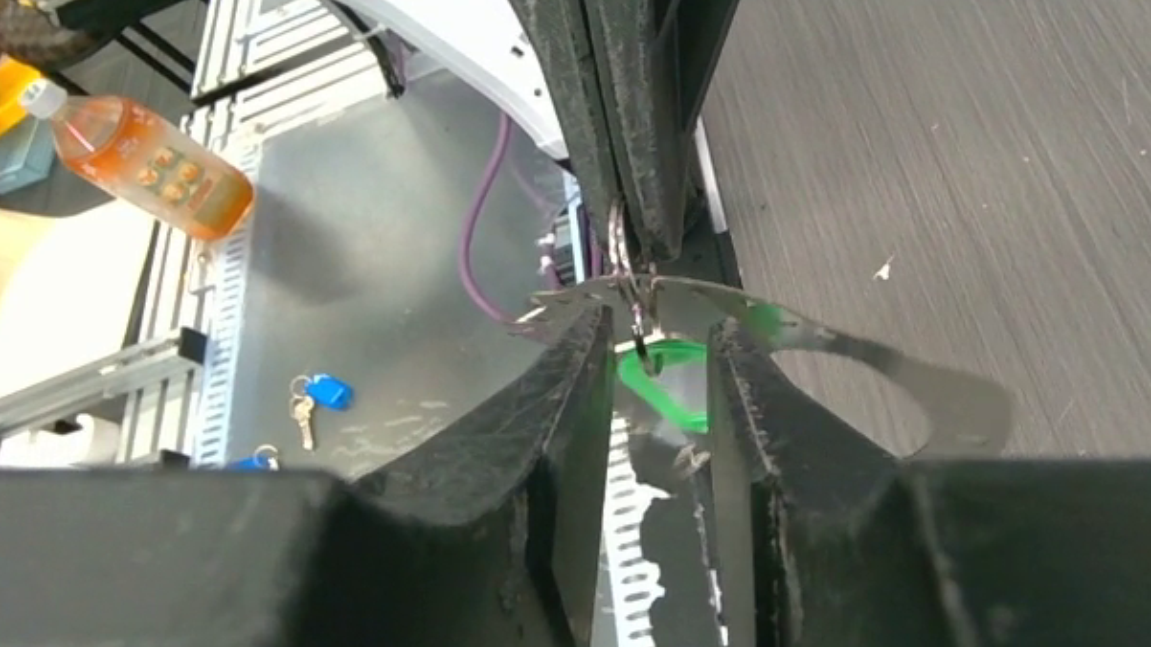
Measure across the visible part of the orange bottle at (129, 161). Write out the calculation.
Physical size: about 7.8 cm
Edge pixels: (111, 194), (156, 116)
Size in pixels = sqrt((156 - 111)^2 + (194 - 116)^2) = 90 px
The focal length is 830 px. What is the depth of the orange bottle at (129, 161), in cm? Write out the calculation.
Distance from the camera = focal length * physical size / size in pixels = 830 * 7.8 / 90 = 71.9 cm
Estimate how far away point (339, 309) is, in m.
0.729
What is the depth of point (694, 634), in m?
0.507
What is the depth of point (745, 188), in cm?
64.7
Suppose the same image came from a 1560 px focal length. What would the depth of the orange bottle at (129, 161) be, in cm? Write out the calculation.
Distance from the camera = focal length * physical size / size in pixels = 1560 * 7.8 / 90 = 135.2 cm
